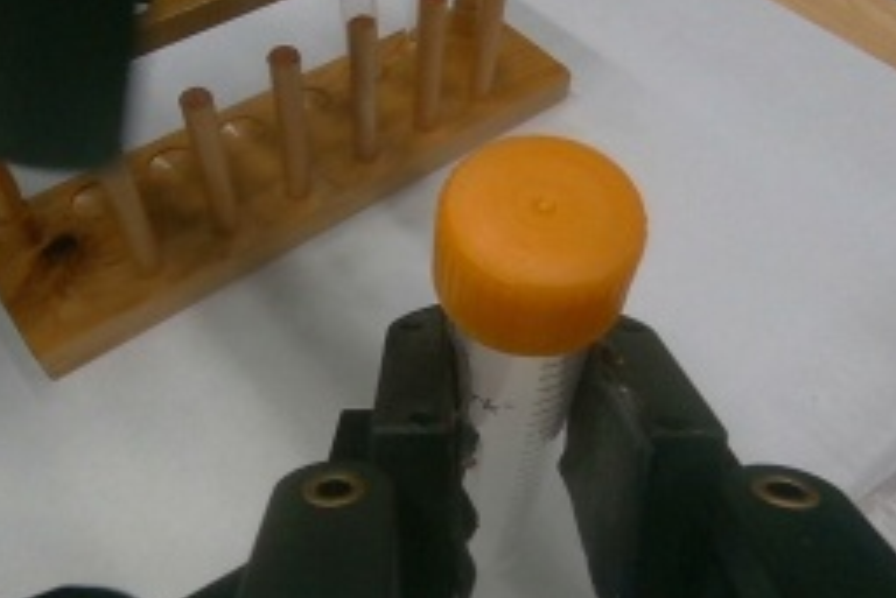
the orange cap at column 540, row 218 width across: 16 millimeters
